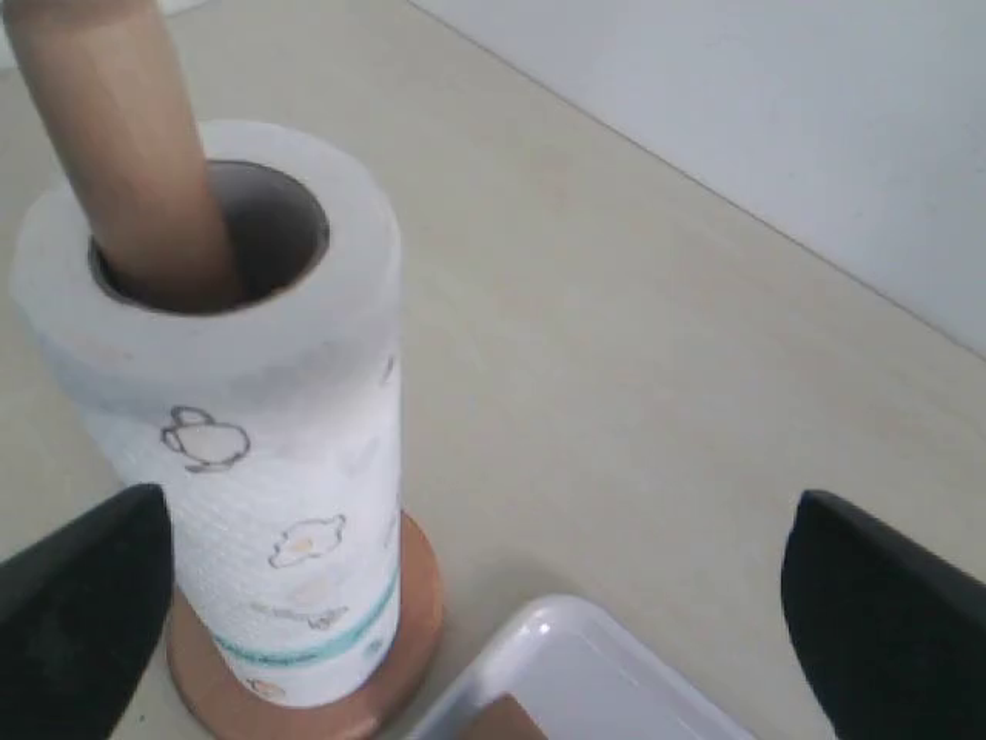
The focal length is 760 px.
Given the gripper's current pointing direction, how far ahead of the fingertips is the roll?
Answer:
0.027 m
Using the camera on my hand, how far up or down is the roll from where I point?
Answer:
0.010 m up
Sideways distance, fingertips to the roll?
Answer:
0.042 m to the left
